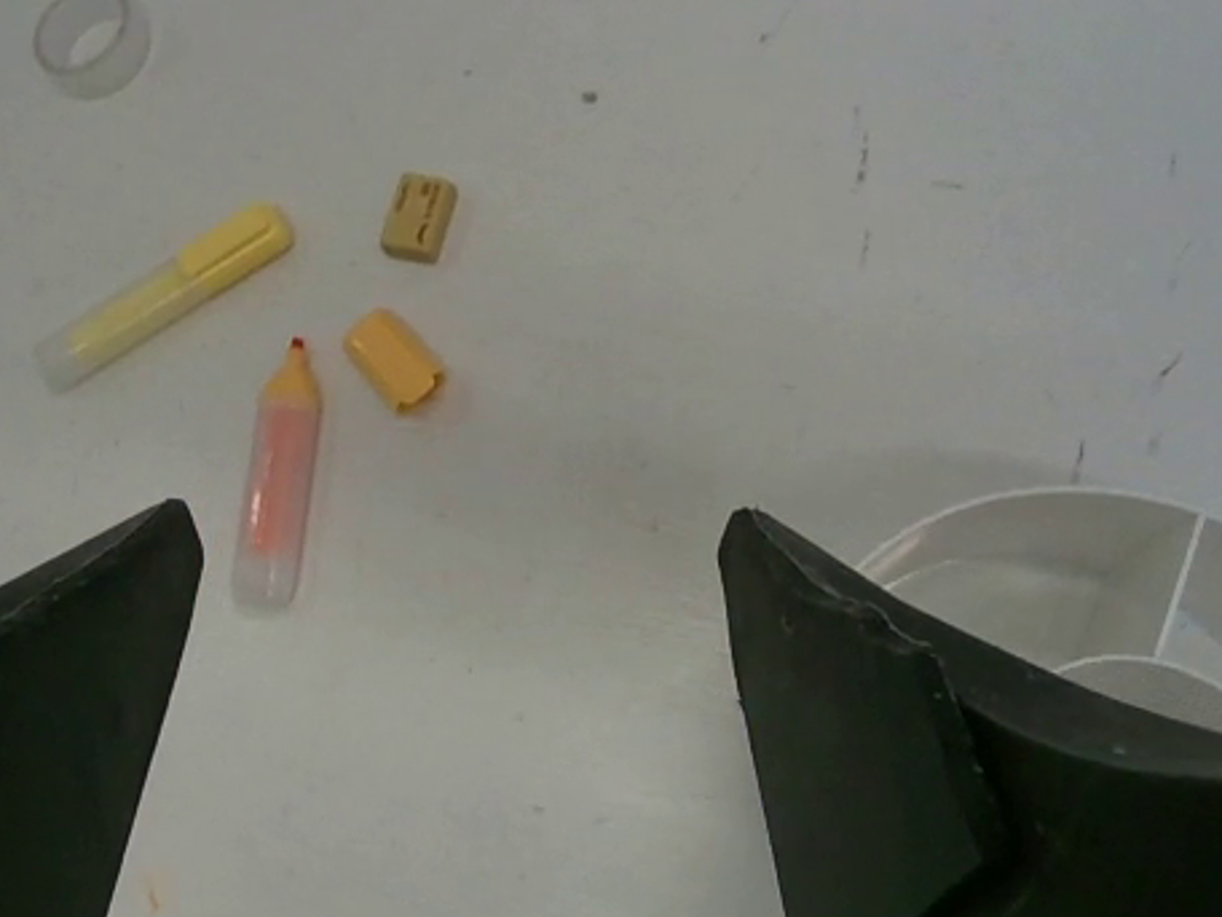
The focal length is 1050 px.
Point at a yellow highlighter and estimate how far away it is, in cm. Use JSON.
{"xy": [247, 239], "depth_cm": 42.5}
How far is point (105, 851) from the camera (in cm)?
11.8
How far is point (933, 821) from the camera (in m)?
0.079
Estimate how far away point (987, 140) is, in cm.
38.7
